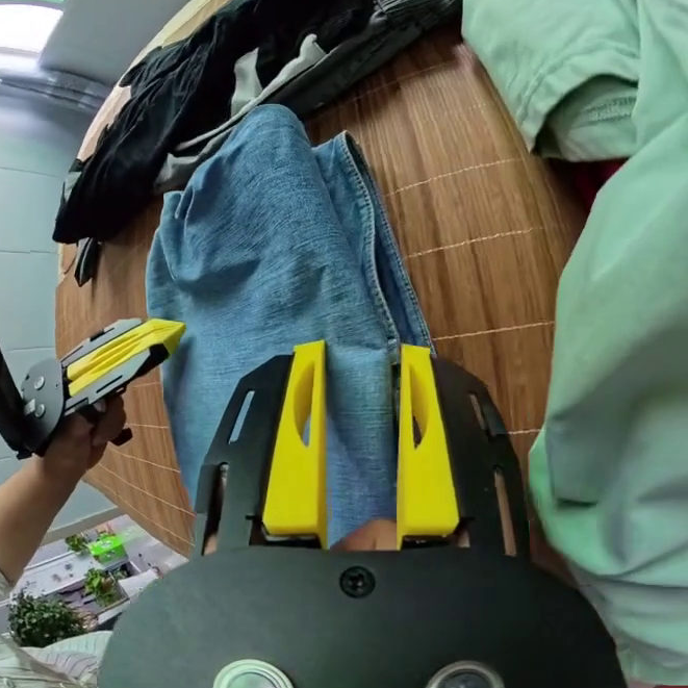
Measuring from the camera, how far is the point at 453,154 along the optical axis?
195mm

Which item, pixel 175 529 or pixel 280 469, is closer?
pixel 280 469

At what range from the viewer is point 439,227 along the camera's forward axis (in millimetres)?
205

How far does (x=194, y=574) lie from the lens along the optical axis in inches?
1.69

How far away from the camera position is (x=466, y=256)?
0.196 metres

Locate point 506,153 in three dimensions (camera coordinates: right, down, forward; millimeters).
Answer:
(122, -149, 174)

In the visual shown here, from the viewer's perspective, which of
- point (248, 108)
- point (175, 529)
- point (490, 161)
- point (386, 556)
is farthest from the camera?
point (175, 529)

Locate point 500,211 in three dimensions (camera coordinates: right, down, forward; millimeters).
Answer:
(112, -98, 181)

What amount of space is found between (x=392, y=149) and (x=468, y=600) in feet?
0.942

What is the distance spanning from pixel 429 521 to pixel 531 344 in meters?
0.165

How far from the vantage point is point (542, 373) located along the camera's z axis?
0.556 ft

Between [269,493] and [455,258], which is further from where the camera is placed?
[455,258]

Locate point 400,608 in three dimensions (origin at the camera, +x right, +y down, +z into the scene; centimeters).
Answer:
(0.9, 4.7, 3.8)

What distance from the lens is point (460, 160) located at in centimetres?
19.3

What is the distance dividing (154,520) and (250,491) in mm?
683

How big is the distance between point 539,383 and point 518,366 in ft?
0.063

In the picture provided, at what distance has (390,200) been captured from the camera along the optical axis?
226 mm

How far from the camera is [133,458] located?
50.7 centimetres

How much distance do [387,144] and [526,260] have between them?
158 mm

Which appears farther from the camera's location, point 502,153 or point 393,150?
point 393,150

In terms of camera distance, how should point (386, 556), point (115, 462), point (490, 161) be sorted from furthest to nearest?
1. point (115, 462)
2. point (490, 161)
3. point (386, 556)

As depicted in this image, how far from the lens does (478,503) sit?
0.196 feet

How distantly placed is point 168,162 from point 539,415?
1.686 ft
